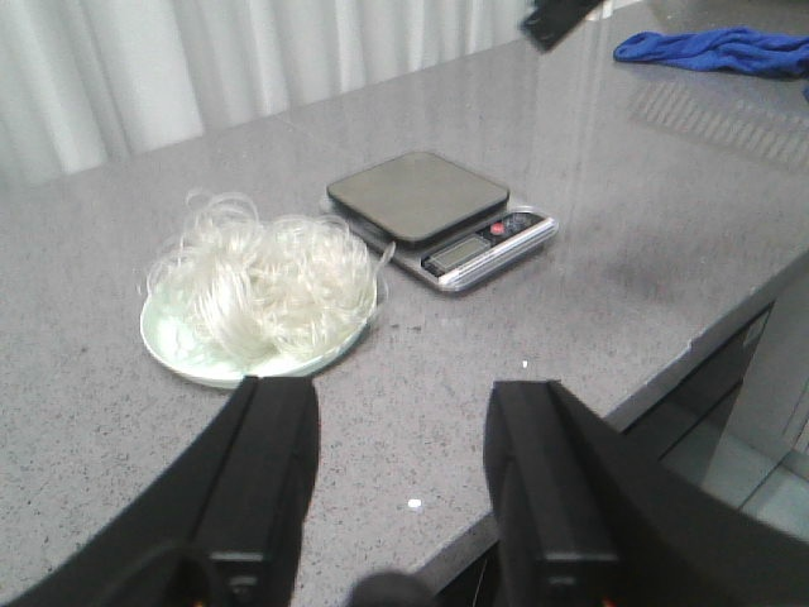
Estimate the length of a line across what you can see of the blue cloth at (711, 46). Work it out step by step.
Physical size ≈ 6.1 cm
Opposite edges: (710, 70), (713, 31)
Size in pixels = √((713 - 710)² + (70 - 31)²) = 39 px
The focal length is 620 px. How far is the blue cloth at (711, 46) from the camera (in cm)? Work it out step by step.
Depth = focal length × physical size / size in pixels = 620 × 6.1 / 39 = 97.0 cm
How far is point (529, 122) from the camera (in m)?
0.810
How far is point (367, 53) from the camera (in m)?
0.946
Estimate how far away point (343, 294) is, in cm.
46.1
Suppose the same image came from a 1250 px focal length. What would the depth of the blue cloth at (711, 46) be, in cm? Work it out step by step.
Depth = focal length × physical size / size in pixels = 1250 × 6.1 / 39 = 195.5 cm
